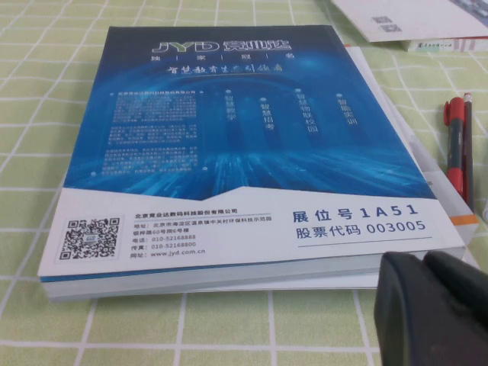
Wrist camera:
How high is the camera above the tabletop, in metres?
around 0.218 meters
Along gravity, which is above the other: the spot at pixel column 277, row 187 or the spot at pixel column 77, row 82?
the spot at pixel column 277, row 187
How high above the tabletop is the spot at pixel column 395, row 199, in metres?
around 0.042 meters
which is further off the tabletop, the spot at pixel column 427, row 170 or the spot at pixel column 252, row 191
the spot at pixel column 252, row 191
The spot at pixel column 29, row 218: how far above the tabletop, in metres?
around 0.000 meters
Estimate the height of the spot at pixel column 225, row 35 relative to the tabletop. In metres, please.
around 0.046 meters
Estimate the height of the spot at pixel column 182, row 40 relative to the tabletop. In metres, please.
around 0.045 meters
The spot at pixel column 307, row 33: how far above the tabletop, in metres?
around 0.046 meters
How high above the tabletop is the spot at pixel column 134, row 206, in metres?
around 0.041 meters
